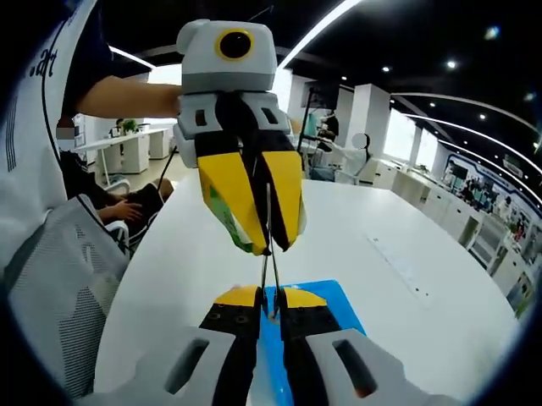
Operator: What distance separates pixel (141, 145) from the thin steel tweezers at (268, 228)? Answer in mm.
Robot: ~3601 millimeters
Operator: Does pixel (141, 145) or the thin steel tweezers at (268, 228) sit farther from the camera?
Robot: pixel (141, 145)
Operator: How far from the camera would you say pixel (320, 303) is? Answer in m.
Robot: I'd estimate 0.083 meters.
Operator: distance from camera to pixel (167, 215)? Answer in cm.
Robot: Looks like 41.5 centimeters.
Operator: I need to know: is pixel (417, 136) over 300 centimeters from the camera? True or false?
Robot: true
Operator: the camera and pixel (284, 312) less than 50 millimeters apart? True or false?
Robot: false
